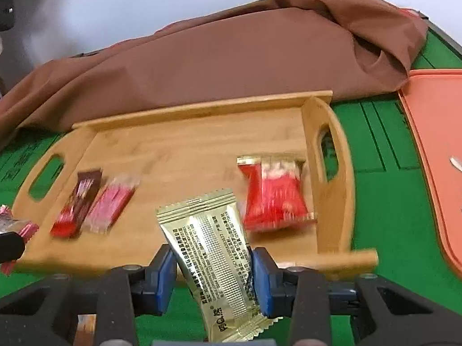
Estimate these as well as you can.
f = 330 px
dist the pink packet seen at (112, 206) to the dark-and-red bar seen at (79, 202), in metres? That's roughly 0.041 m.
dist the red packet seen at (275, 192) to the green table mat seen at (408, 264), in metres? That's roughly 0.127 m.
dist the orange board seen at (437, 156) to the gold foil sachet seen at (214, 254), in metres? That's roughly 0.293 m.
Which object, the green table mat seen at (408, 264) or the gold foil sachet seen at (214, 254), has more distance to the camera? The green table mat is further.
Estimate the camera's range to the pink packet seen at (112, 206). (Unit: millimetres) Approximately 331 mm.
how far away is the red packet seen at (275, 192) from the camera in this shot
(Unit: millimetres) Its depth is about 264 mm.
